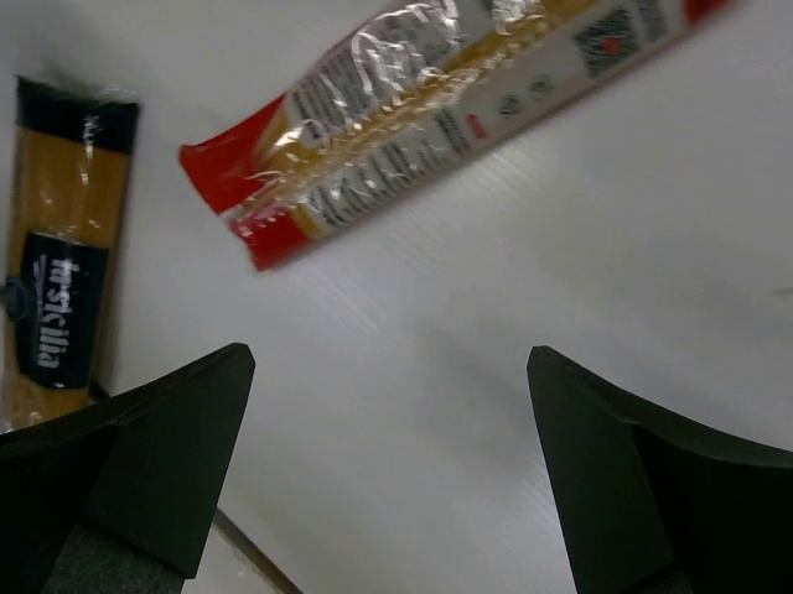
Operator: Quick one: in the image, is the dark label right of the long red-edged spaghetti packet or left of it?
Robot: Left.
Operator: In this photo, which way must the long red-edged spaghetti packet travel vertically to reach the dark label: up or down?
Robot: Down.
